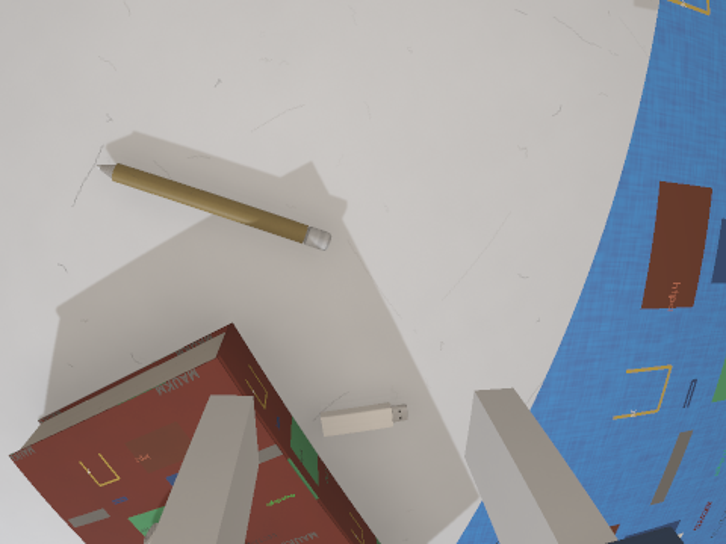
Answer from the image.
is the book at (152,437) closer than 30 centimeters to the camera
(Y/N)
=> Y.
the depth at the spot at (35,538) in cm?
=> 22.0 centimeters.
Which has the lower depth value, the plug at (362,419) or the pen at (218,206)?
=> The pen.
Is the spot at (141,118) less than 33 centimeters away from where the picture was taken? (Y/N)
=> Y.
